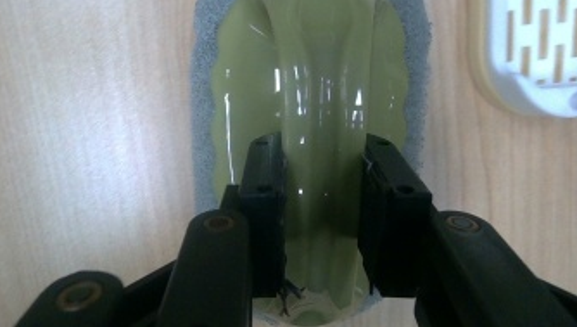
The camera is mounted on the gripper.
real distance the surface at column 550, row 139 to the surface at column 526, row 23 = 0.064 m
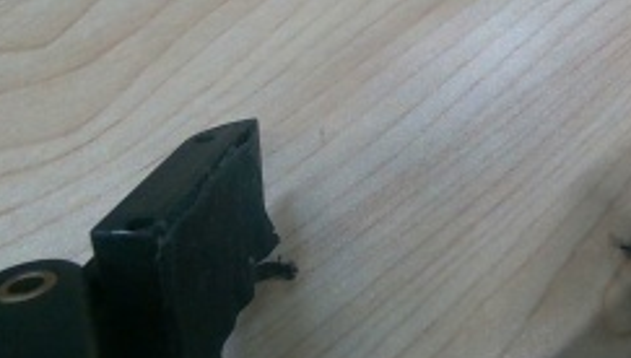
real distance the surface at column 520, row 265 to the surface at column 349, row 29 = 0.068 m
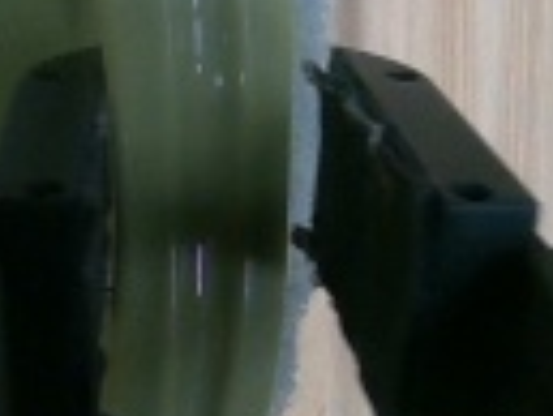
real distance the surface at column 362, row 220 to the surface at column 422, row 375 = 0.015 m
